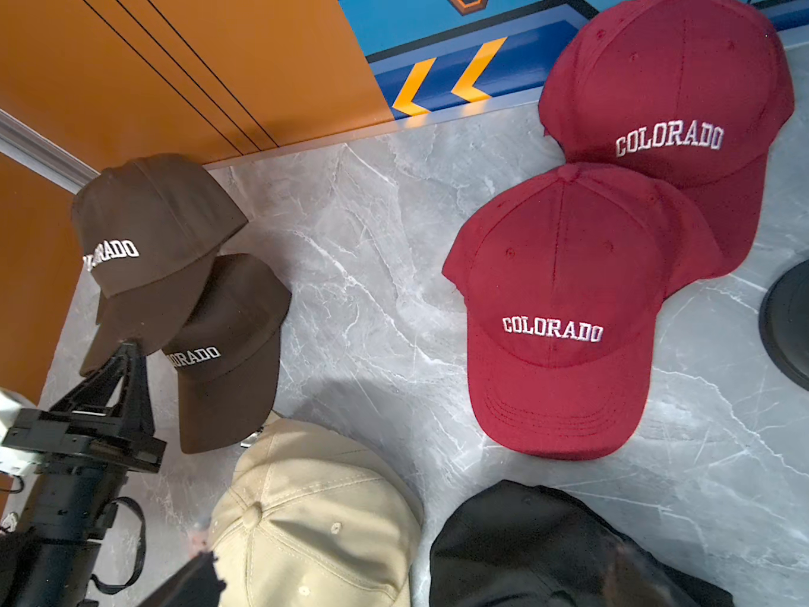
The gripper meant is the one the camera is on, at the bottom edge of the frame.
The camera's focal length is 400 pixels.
1. Measure the sideways offset of the beige cap @ (316, 515) from the jaws.
Approximately 7.8 centimetres to the left.
2. Teleop check — nudging the hand 10 centimetres forward, would it still be short of the beige cap @ (316, 515)?
yes
